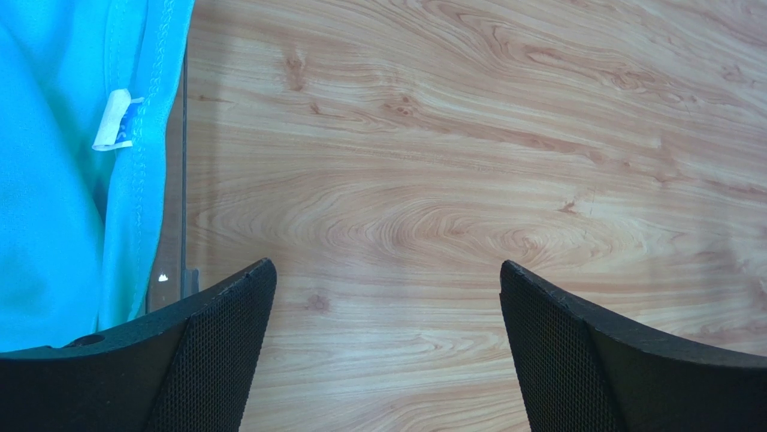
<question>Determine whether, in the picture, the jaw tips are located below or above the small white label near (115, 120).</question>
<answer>Below</answer>
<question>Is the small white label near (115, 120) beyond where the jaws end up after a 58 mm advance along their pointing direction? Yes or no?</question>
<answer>Yes</answer>
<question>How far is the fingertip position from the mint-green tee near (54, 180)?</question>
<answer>Around 190 mm</answer>
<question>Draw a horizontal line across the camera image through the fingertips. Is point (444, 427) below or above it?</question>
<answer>Below</answer>
